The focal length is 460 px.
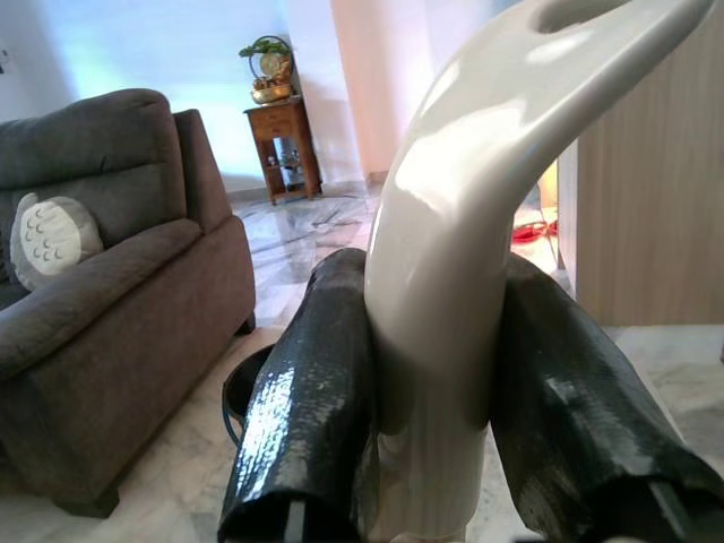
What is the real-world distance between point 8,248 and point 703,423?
1.908 m

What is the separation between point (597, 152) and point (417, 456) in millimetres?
1180

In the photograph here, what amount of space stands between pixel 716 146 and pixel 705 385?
0.534 metres

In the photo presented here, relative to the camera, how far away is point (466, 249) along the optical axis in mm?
59

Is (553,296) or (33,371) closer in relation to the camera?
(553,296)

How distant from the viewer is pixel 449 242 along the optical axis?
0.058 m

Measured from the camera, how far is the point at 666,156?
104.2 centimetres

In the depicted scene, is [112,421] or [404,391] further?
[112,421]

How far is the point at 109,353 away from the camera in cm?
97.3

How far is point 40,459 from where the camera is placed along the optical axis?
928 millimetres

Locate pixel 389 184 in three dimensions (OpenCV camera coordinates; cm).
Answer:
(0.4, -1.2, 6.6)

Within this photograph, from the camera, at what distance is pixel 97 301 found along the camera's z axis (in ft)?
3.132

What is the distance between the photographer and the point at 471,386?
7.2 centimetres

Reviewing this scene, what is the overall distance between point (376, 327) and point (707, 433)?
1155 mm

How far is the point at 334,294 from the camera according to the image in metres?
0.070

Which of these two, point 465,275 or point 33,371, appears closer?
point 465,275

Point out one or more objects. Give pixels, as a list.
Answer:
- dustpan handle [475, 204]

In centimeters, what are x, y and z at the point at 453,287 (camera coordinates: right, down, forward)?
(1.2, 0.3, 6.1)
